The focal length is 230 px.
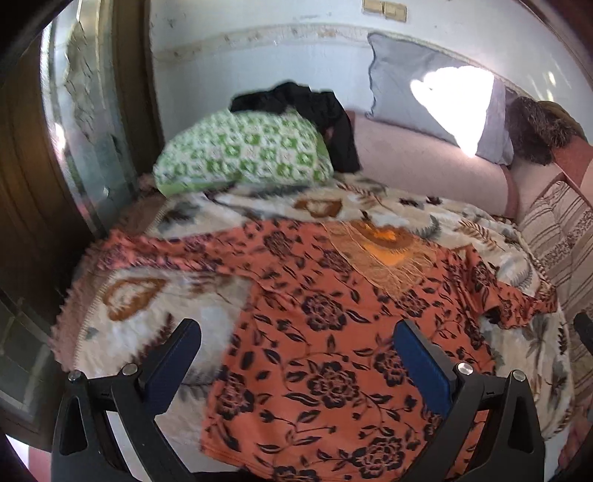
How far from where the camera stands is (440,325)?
0.33m

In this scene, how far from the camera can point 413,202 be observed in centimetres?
60.7

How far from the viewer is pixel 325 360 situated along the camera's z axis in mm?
292

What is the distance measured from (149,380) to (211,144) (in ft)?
1.94

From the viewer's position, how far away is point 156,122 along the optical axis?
841 millimetres

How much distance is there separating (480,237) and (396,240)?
1.058 ft

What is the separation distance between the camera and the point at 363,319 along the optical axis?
1.106ft

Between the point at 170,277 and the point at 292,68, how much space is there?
0.88 meters

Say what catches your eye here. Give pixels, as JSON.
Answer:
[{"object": "glass door", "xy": [85, 122]}]

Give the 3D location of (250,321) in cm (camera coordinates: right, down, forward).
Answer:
(-6.8, 10.0, 32.6)

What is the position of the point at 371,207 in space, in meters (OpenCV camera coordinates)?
(0.207, -0.129, 0.582)

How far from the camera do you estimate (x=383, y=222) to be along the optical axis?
1.735 feet

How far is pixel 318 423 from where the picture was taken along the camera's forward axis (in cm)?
22.5

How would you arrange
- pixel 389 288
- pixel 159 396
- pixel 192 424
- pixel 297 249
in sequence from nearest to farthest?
pixel 159 396 → pixel 192 424 → pixel 389 288 → pixel 297 249

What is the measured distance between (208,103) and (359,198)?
0.85 m

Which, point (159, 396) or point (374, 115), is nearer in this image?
point (159, 396)

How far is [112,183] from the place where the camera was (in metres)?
0.71

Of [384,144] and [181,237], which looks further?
[384,144]
